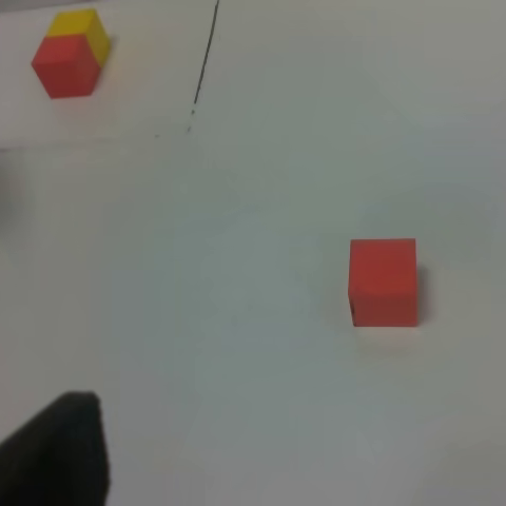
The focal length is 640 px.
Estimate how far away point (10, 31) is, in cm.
68.5
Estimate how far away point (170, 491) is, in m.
0.356
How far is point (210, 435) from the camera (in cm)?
37.2
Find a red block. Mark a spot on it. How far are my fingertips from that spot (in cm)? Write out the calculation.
Where the fingertips would meet: pixel (304, 413), depth ≈ 12.0 cm
Red block: pixel (384, 281), depth ≈ 37.6 cm
Ahead = object depth - fingertip depth = 37.6 - 12.0 = 25.6 cm
Right of the fingertips ≈ 5.2 cm
Down from the fingertips ≈ -1.3 cm
Distance = √(ahead² + right² + down²) = √(25.6² + 5.2² + (-1.3)²) = 26.2 cm
